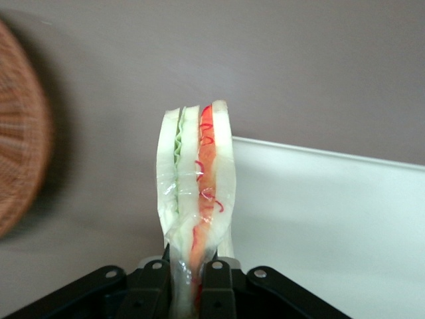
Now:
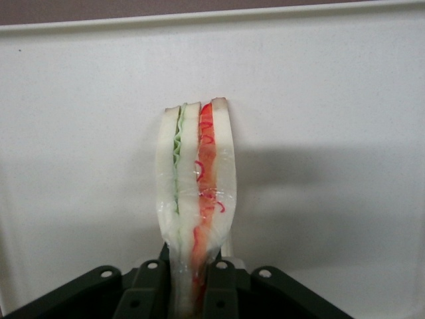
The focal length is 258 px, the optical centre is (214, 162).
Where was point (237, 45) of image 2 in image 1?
[368, 173]
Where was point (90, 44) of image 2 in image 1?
[279, 152]
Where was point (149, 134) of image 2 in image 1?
[298, 212]
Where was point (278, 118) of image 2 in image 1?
[380, 219]
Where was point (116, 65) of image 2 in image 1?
[291, 167]
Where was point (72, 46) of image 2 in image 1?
[267, 151]
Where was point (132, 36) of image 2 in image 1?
[306, 154]
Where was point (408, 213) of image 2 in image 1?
out of view
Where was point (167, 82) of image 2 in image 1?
[319, 184]
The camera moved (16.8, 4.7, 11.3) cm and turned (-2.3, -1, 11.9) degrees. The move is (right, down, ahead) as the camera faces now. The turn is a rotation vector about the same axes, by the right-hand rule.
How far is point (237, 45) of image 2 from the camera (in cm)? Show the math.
Match in image 1: (368, 173)
Lens distortion: small
With the camera's turn undone = (368, 173) rotated by (2.3, 1, -11.9) degrees = (372, 130)
Shift in x = 372 - 237 = 135 px
Pixels from centre = 372 - 214 = 158 px
Depth = (focal length · move right - pixels from centre · move ahead) / shift = (258 · 16.8 - 158 · 11.3) / 135 = (4334.4 - 1785.4) / 135 = 2549 / 135 = 18.9 cm
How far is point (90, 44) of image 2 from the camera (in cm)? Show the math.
Match in image 1: (279, 152)
Lens distortion: small
With the camera's turn undone = (279, 152) rotated by (2.3, 1, -11.9) degrees = (279, 128)
Shift in x = 279 - 90 = 189 px
Pixels from centre = 279 - 214 = 65 px
Depth = (focal length · move right - pixels from centre · move ahead) / shift = (258 · 16.8 - 65 · 11.3) / 189 = (4334.4 - 734.5) / 189 = 3599.9 / 189 = 19.0 cm
